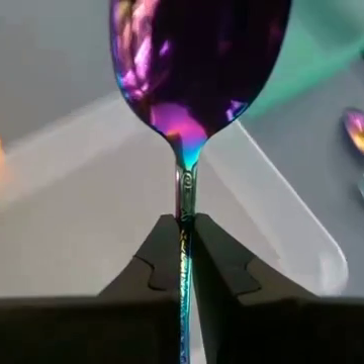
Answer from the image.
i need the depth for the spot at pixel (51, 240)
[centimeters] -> About 25.3 cm
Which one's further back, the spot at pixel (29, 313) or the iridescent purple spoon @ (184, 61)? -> The iridescent purple spoon @ (184, 61)
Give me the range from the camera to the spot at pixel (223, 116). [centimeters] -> About 9.6 cm
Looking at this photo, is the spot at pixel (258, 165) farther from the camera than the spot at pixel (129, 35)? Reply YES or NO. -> YES
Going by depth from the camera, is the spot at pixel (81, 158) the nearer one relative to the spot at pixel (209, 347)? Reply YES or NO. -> NO
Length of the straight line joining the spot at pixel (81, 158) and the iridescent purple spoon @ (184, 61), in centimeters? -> About 21.4 cm
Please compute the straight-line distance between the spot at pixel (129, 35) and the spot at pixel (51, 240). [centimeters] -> About 20.8 cm
